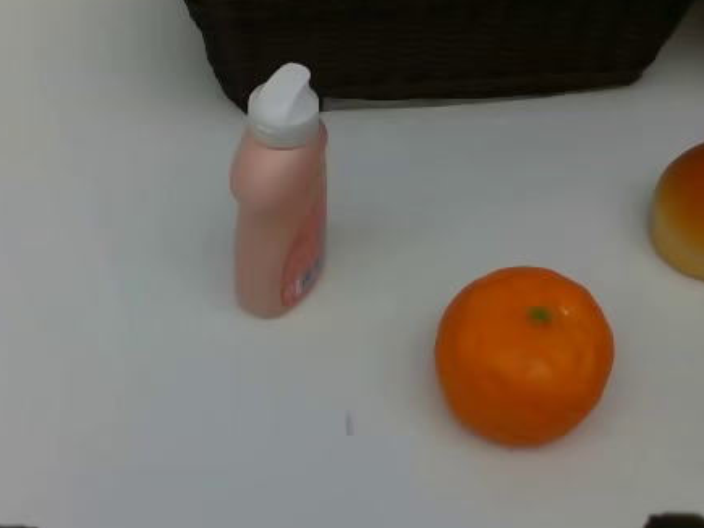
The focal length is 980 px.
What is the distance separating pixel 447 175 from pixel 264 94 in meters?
0.15

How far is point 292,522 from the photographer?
38.7cm

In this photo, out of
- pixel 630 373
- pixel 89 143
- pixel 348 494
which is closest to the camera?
pixel 348 494

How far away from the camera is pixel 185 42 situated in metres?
0.56

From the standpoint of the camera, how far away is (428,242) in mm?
485

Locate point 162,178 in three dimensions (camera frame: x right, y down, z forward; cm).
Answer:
(-9.6, -4.3, 49.9)

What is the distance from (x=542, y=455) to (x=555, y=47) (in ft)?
0.72

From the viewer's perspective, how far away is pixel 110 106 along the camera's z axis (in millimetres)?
528

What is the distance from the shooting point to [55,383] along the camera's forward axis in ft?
1.38

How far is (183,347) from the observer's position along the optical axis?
437 millimetres

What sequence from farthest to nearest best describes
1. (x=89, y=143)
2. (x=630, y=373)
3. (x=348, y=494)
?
(x=89, y=143) > (x=630, y=373) > (x=348, y=494)

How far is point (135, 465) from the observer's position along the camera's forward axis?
0.40m

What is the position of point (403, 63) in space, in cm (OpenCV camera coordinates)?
(2.6, -10.3, 51.4)

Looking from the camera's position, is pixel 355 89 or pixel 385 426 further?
pixel 355 89

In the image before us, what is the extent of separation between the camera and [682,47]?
583mm

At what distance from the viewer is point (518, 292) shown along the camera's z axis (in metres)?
0.40

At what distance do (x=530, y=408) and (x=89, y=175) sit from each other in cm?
25.2

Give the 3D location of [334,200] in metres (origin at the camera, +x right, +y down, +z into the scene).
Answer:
(-0.009, -0.032, 0.498)

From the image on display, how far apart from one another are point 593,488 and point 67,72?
1.147 feet

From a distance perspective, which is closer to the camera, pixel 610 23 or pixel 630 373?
pixel 630 373

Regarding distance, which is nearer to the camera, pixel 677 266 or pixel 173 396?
pixel 173 396

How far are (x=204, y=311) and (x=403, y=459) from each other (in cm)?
11.5

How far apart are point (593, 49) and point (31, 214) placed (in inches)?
11.75
